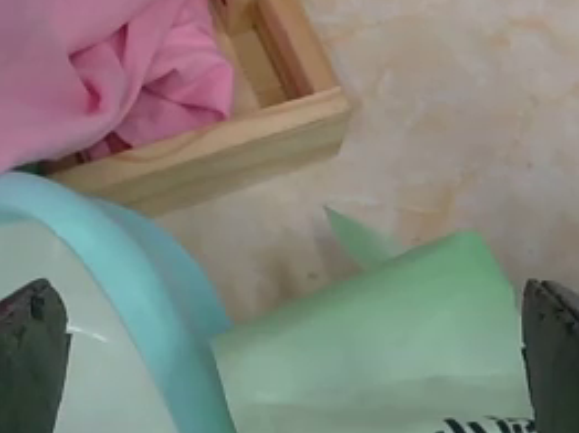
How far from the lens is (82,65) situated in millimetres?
427

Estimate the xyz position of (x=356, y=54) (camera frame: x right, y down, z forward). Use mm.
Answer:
(41, -100, 529)

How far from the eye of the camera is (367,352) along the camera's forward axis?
264 mm

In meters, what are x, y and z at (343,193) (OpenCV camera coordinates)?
(0.031, -0.013, 0.490)

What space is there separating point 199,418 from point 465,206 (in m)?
0.260

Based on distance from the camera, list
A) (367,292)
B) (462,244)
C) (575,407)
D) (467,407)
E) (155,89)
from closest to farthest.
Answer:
(575,407) < (467,407) < (367,292) < (462,244) < (155,89)

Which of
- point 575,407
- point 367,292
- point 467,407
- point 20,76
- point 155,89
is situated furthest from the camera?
point 155,89

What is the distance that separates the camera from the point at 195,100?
1.552ft

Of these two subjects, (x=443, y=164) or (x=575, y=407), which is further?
(x=443, y=164)

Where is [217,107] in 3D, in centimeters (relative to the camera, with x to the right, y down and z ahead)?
(-3.9, -5.9, 46.7)

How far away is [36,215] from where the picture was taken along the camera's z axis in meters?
0.278

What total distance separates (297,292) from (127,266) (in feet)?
0.618

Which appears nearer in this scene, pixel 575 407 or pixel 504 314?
pixel 575 407

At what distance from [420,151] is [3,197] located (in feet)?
0.928

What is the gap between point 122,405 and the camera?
0.425 metres

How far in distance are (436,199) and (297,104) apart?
10.4 centimetres

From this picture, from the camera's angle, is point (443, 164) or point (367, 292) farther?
point (443, 164)

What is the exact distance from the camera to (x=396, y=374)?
0.863 ft

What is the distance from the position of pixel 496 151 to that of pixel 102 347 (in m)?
0.252

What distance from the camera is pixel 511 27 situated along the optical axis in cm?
55.0

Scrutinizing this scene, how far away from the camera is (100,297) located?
0.937 feet

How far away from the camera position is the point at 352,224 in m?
0.469
